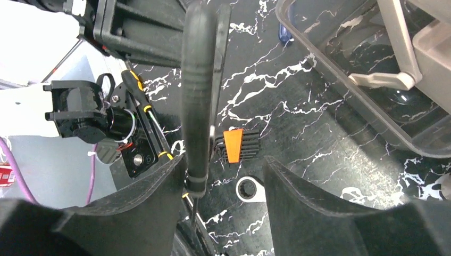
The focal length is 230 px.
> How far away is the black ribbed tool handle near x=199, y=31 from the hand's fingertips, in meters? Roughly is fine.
Around 0.09 meters, I'd say.
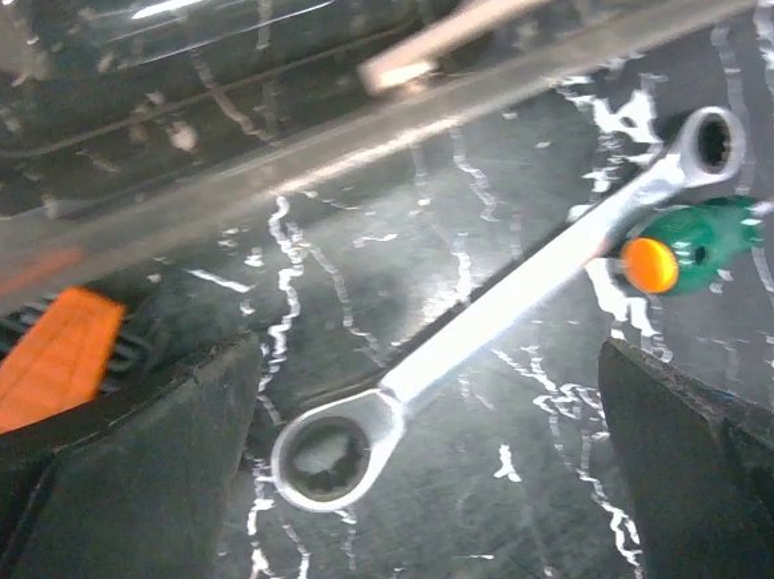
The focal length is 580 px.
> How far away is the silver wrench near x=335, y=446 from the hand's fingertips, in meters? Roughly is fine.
Around 0.07 meters, I'd say.
